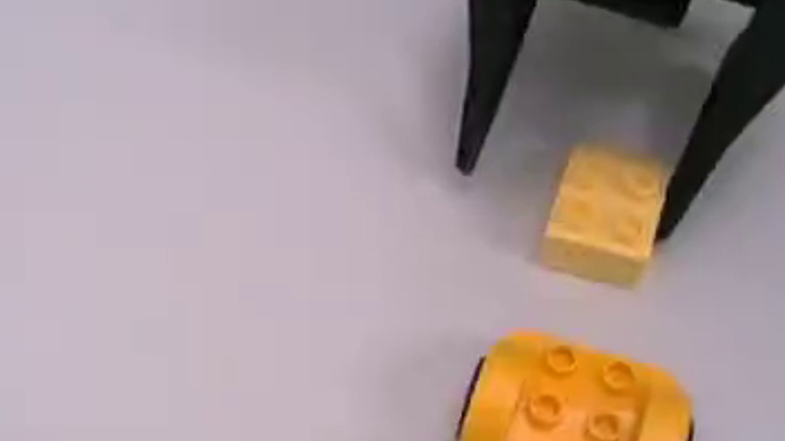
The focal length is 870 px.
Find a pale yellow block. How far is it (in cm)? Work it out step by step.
Position in the image: (601, 234)
Opposite edges: (590, 279), (617, 155)
Size in the image = √((617 - 590)² + (279 - 155)²) = 127 px
Real size ≈ 4.0 cm
Depth = focal length × real size / size in the image = 870 × 4.0 / 127 = 27.4 cm
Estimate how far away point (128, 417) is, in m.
0.27
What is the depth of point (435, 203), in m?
0.30
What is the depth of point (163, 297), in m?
0.29
